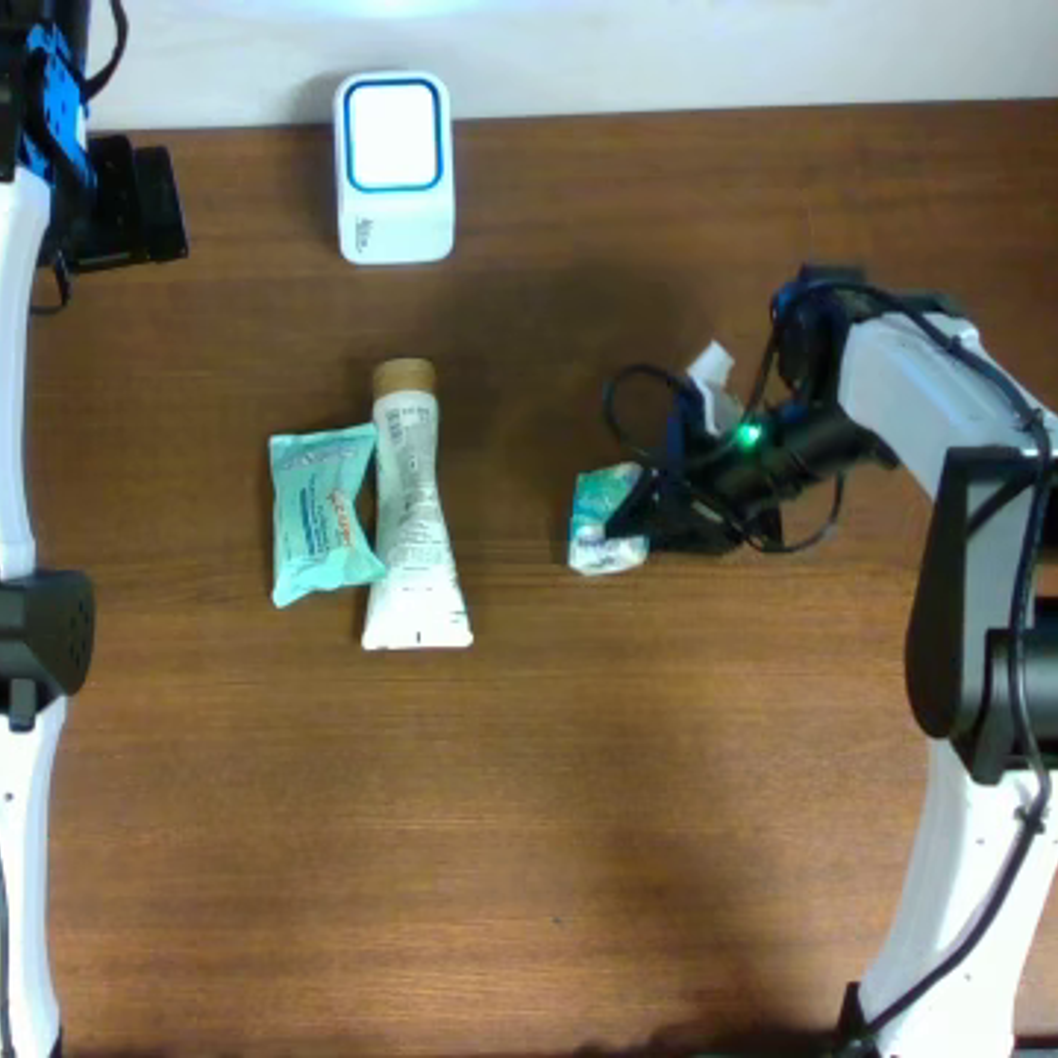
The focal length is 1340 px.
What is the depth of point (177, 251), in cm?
76.4
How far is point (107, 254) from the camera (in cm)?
74.2
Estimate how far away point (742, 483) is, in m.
0.849
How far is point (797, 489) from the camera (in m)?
0.842
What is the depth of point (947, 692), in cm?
56.3
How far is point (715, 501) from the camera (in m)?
0.852
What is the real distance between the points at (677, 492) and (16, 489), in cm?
42.7
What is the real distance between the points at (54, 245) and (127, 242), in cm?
4.2
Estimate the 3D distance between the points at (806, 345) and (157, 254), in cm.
37.0
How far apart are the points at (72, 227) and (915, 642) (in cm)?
46.7
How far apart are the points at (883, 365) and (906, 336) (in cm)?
1.9
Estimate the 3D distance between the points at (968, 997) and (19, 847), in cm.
46.3
